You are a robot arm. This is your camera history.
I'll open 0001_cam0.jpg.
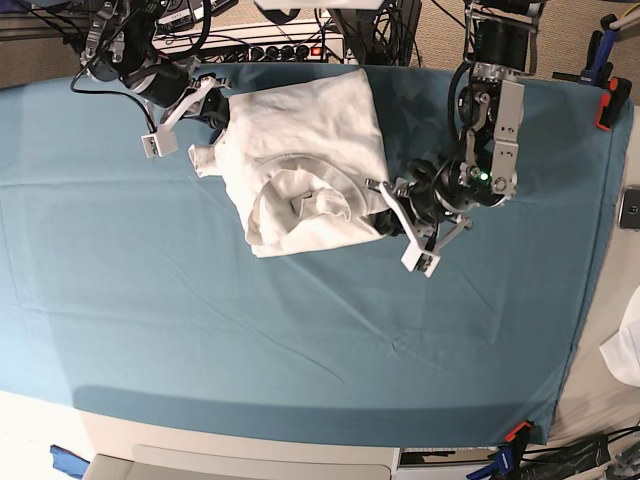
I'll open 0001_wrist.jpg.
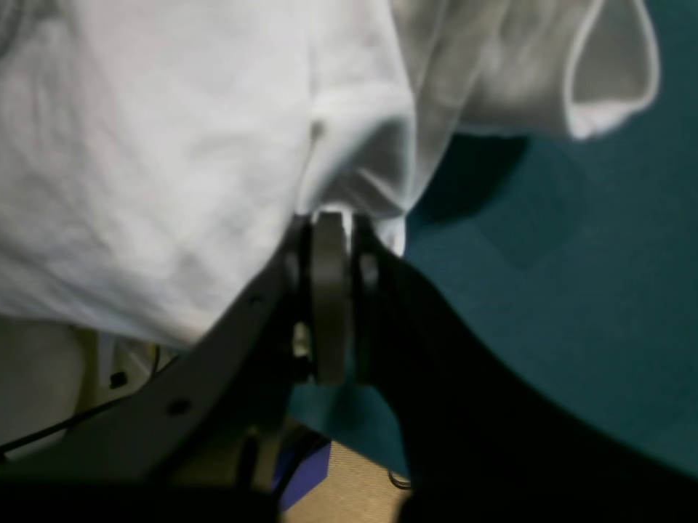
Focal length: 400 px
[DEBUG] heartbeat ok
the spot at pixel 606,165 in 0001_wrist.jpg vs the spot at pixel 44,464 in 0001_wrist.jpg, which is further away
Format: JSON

{"estimate": "spot at pixel 606,165 in 0001_wrist.jpg"}

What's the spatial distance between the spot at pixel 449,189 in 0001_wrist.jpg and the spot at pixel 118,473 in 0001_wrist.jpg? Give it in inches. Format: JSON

{"estimate_in": 5}

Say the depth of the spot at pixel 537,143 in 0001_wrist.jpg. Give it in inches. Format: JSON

{"estimate_in": 5}

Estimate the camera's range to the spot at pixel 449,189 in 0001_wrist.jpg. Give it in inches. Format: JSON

{"estimate_in": 5}

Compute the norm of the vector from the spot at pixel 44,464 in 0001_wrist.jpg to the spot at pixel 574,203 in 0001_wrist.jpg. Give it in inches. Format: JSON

{"estimate_in": 5}

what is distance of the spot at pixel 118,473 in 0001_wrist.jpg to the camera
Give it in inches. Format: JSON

{"estimate_in": 2}

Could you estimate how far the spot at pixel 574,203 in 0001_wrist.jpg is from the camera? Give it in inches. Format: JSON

{"estimate_in": 4}

